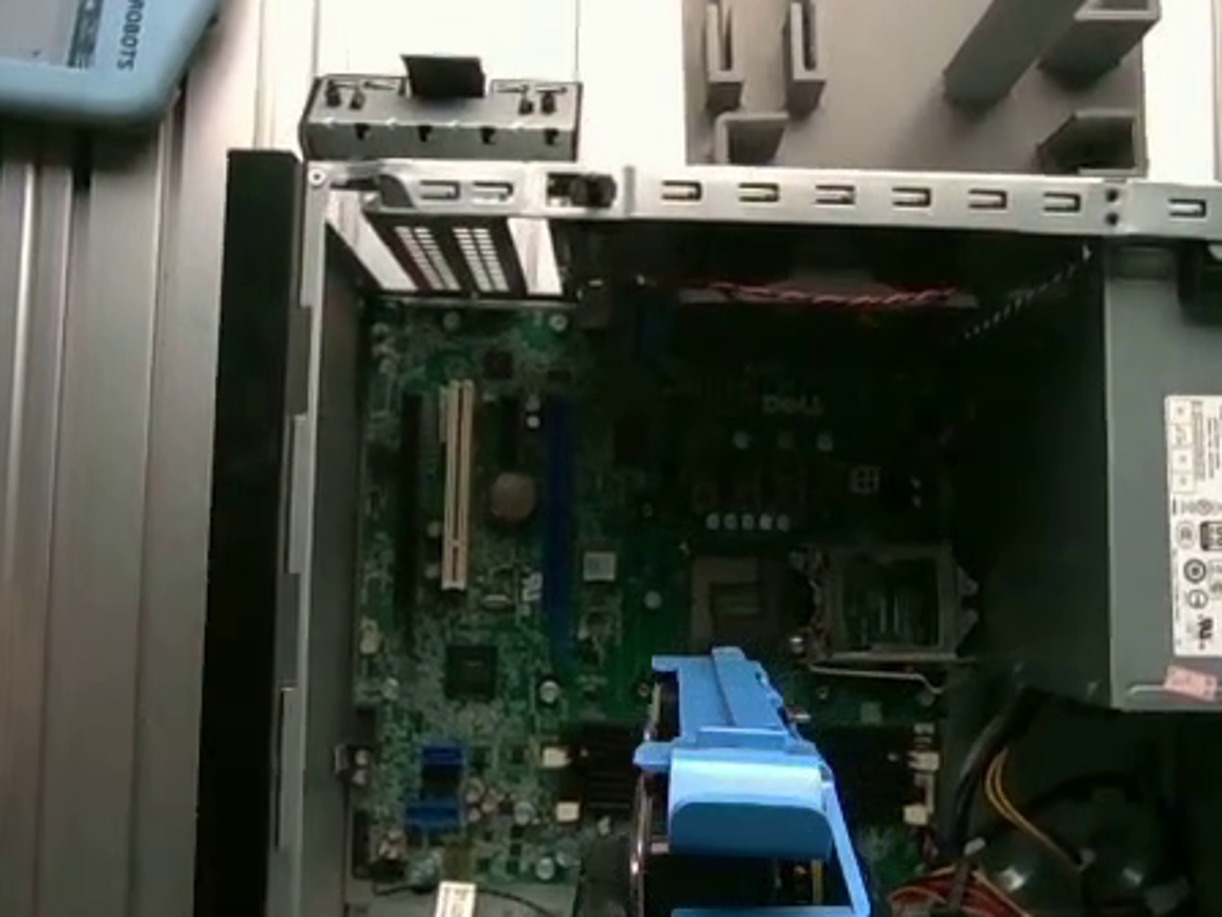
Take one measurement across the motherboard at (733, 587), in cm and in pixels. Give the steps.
Actual span ≈ 24.8 cm
Opposite edges: (359, 594), (970, 584)
Span in the image = √((970 − 359)² + (594 − 584)²) = 611 px
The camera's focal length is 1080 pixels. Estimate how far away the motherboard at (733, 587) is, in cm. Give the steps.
Distance from the camera = focal length × actual span ÷ span in the image = 1080 × 24.8 ÷ 611 = 43.8 cm
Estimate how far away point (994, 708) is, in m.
0.46
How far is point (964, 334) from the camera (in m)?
0.45
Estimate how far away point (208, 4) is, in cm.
45.4
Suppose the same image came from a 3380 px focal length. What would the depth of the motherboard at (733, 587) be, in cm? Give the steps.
Distance from the camera = focal length × actual span ÷ span in the image = 3380 × 24.8 ÷ 611 = 137.2 cm
